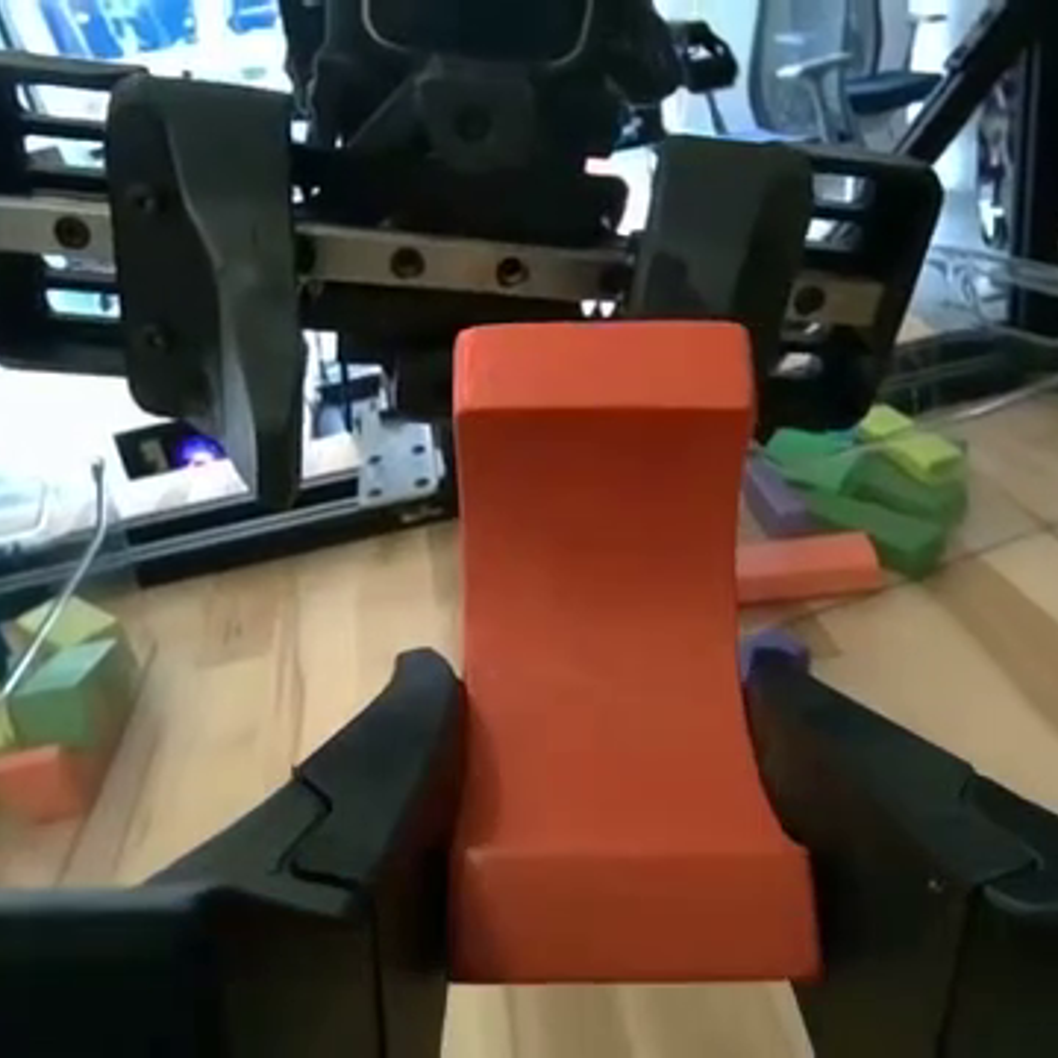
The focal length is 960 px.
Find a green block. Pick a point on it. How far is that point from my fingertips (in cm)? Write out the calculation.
Where the fingertips would meet: at (597, 706), depth ≈ 11.0 cm
Green block: at (906, 539), depth ≈ 45.3 cm
Forward = object depth - fingertip depth = 45.3 - 11.0 = 34.3 cm
Right of the fingertips ≈ 18.0 cm
Down from the fingertips ≈ -1.9 cm
Total distance = sqrt(forward^2 + right^2 + down^2) = sqrt(34.3^2 + 18.0^2 + (-1.9)^2) = 38.8 cm
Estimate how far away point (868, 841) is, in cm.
7.1
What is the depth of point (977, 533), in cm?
47.1
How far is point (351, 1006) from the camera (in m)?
0.057
